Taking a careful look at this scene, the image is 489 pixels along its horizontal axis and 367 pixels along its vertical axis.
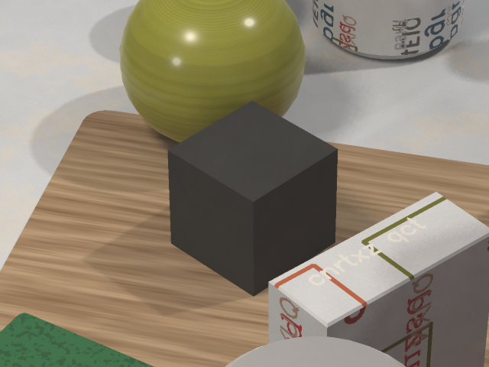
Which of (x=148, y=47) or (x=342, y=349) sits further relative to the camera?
(x=148, y=47)

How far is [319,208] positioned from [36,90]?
17.1cm

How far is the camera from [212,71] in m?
0.799

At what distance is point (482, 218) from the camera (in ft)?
2.649

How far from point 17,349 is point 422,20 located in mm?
272

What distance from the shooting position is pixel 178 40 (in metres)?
0.801

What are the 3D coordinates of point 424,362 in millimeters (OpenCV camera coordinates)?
(61, 60, 669)

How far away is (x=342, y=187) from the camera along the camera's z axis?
82.4cm

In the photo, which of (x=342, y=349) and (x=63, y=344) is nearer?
(x=342, y=349)

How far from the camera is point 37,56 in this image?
2.969ft

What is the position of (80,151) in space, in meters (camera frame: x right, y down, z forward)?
(-0.070, -0.014, 0.846)

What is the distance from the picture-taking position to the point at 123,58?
824mm

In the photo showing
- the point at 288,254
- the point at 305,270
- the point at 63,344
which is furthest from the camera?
the point at 288,254

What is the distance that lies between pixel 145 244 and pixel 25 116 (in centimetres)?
10.6

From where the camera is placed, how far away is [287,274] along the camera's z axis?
0.642 meters

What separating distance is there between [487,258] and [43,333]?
166 millimetres

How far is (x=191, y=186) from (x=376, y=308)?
0.495 feet

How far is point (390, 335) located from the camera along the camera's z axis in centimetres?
64.8

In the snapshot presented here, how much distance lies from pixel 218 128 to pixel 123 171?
2.79 inches

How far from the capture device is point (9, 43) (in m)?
0.914

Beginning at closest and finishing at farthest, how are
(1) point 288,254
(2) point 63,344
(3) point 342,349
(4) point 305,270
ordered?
(3) point 342,349 → (4) point 305,270 → (2) point 63,344 → (1) point 288,254

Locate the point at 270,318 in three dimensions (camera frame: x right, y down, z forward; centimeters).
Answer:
(0.8, 4.4, 64.9)
